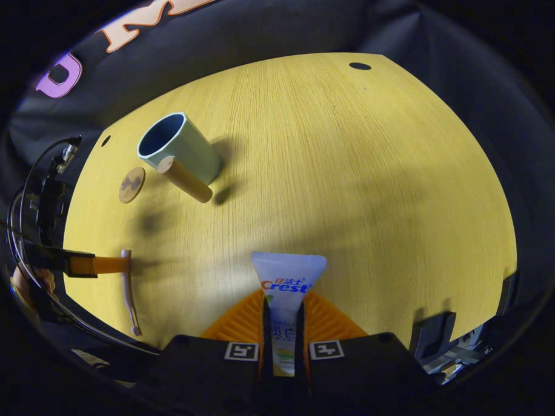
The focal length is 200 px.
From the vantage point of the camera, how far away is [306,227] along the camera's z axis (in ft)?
0.687

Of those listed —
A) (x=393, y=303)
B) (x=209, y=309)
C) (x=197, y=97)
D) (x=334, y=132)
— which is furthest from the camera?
(x=197, y=97)

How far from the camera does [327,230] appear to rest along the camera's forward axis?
0.666ft

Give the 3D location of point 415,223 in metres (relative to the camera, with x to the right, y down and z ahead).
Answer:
(0.157, 0.020, 0.181)

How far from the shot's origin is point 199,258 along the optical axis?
0.736 ft

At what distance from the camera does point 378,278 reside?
171mm

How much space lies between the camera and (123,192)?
30.4 cm

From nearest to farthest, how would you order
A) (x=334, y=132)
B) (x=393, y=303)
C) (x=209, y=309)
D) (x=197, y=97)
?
(x=393, y=303) → (x=209, y=309) → (x=334, y=132) → (x=197, y=97)

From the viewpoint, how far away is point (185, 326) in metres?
0.193

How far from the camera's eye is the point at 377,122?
239 millimetres

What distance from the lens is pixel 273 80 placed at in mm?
337

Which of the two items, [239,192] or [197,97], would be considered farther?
[197,97]

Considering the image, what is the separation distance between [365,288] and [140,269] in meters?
0.317

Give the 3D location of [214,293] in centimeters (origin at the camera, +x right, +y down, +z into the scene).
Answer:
(-7.7, 11.7, 20.4)

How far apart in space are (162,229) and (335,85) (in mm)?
417

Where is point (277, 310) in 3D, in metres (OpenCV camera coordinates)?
(-0.001, 0.076, 0.112)

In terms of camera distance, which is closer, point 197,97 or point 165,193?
point 165,193

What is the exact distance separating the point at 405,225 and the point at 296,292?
15.2cm

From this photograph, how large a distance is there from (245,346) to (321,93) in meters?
0.387

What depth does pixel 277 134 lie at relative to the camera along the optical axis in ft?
0.880

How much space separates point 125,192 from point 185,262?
0.233 m

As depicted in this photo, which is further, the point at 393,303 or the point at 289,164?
the point at 289,164

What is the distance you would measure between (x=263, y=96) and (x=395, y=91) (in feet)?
0.863
